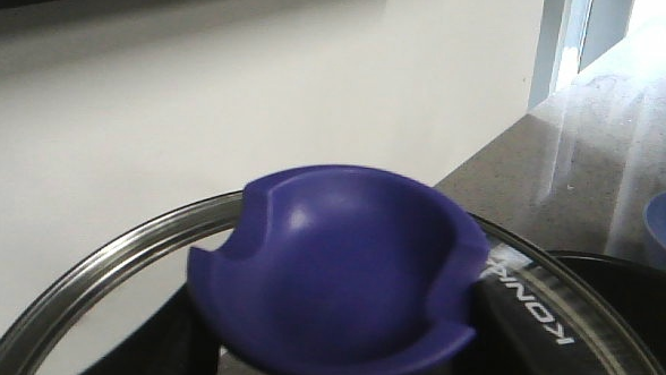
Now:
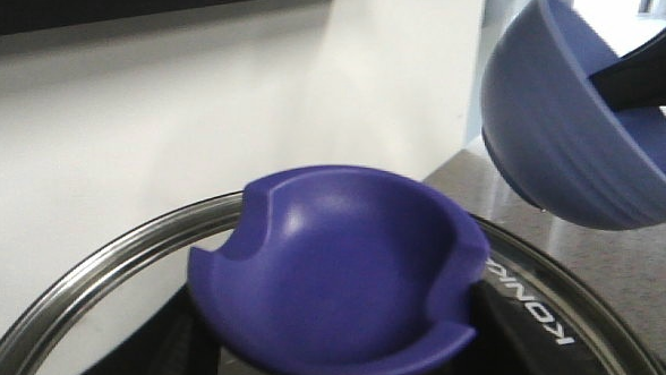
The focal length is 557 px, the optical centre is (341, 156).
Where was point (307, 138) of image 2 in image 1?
[369, 103]
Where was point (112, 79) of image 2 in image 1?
[184, 43]
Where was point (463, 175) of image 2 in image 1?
[527, 140]
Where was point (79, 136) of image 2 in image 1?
[155, 100]
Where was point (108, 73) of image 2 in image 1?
[180, 37]
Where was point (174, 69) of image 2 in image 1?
[242, 33]
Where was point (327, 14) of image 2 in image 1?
out of view
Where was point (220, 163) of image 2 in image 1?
[286, 128]
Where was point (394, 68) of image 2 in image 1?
[457, 30]
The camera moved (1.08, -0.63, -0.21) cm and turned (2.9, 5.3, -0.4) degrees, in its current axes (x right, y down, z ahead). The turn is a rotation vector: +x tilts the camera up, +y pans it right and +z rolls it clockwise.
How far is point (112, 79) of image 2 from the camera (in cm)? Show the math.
Same point in image 1: (184, 43)
Lens distortion: small
Without the rotation = (184, 43) rotated by (-2.9, -5.3, 0.4) degrees = (129, 68)
Shift in x = 129 - 112 = 17 px
Pixels from centre = 129 - 341 = -212 px
Depth = (focal length * move right - pixels from centre * move ahead) / shift = (557 * 1.08 - (-212) * (-0.21)) / 17 = (601.56 - 44.52) / 17 = 557.04 / 17 = 32.8 cm
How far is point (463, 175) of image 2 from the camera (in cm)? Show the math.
Same point in image 1: (527, 140)
Lens distortion: small
Without the rotation = (527, 140) rotated by (-2.9, -5.3, 0.4) degrees = (471, 169)
Shift in x = 471 - 463 = 8 px, too small to triangulate
Estimated depth: about 79.7 cm
